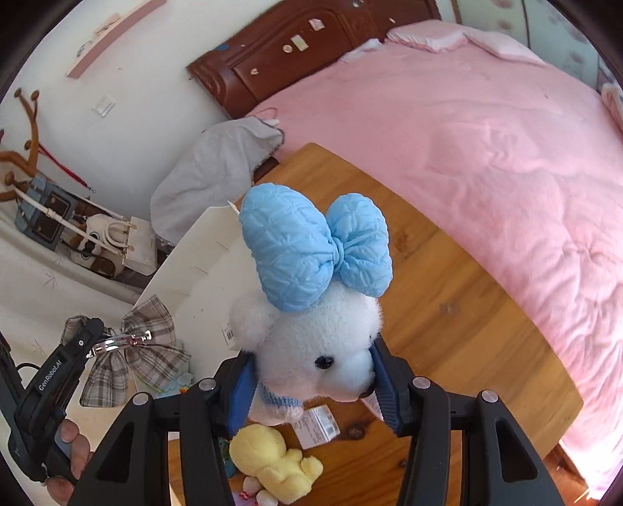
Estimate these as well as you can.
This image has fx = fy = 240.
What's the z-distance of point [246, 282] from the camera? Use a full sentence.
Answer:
The image puts point [246, 282] at a depth of 36.2 centimetres.
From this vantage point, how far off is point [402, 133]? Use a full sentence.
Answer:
Looking through the camera, point [402, 133] is about 51.3 centimetres away.
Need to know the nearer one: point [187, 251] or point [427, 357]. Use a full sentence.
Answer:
Weighing point [187, 251] against point [427, 357] for camera distance, the nearer is point [427, 357].
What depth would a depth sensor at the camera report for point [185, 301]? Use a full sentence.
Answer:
From the viewpoint of this photo, point [185, 301] is 40.5 centimetres away.
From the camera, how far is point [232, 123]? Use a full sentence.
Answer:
The estimated depth of point [232, 123] from the camera is 67.5 centimetres.
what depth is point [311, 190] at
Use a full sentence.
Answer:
The image puts point [311, 190] at a depth of 38.3 centimetres.
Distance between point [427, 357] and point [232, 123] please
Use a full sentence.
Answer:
The straight-line distance between point [427, 357] and point [232, 123] is 85.9 centimetres.
